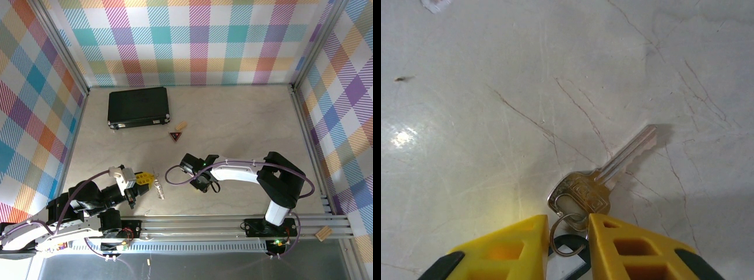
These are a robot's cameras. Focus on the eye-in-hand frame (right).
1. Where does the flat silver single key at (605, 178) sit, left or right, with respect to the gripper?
right
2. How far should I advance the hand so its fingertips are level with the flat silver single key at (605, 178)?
10 mm
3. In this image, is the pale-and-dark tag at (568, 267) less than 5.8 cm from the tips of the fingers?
yep
